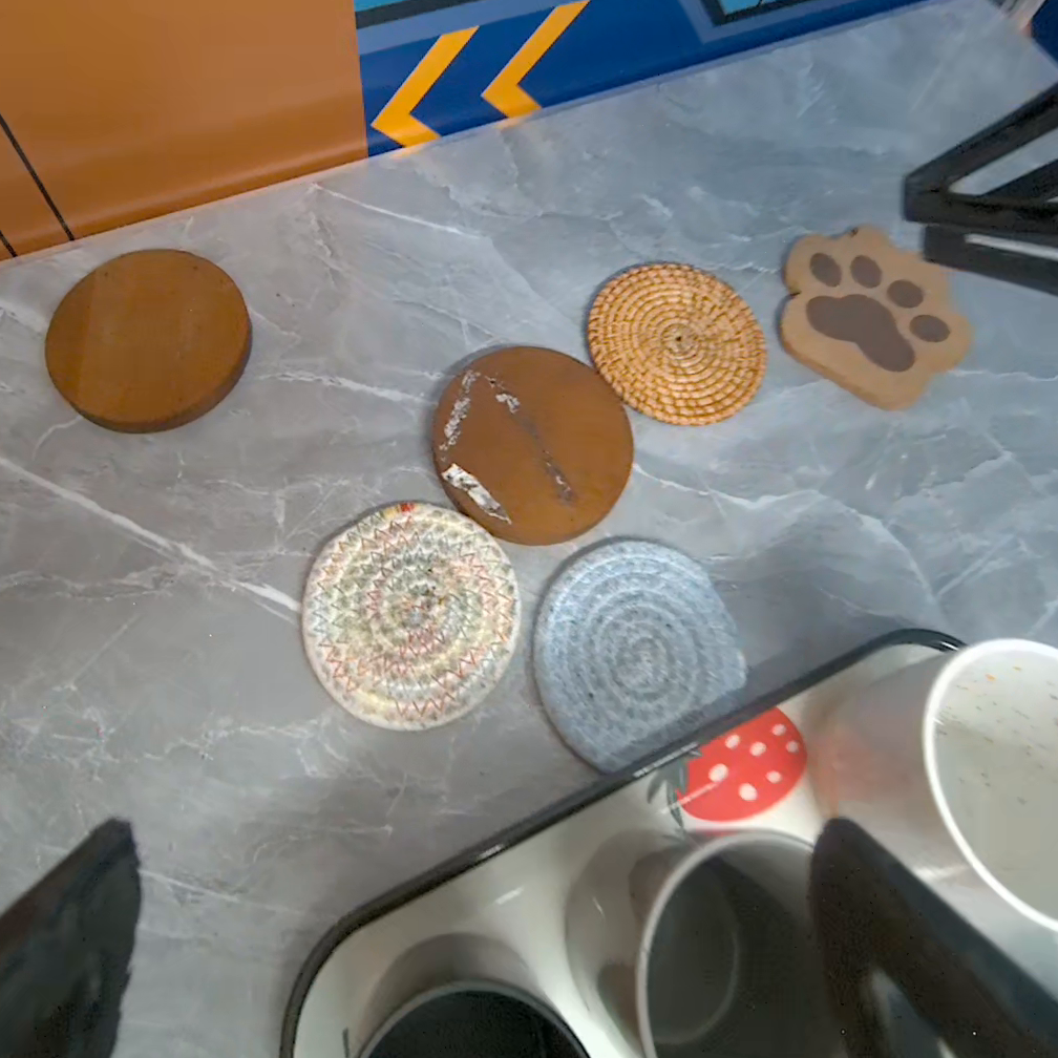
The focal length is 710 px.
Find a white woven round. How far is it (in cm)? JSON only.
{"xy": [408, 611], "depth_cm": 34.7}
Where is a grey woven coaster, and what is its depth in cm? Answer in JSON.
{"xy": [639, 659], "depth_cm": 34.5}
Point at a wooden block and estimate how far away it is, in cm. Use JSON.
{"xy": [876, 331], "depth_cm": 43.3}
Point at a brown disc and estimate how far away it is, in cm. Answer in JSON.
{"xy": [149, 331], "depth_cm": 39.6}
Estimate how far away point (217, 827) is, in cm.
30.8
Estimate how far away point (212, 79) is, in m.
0.41
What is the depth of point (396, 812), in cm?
31.5
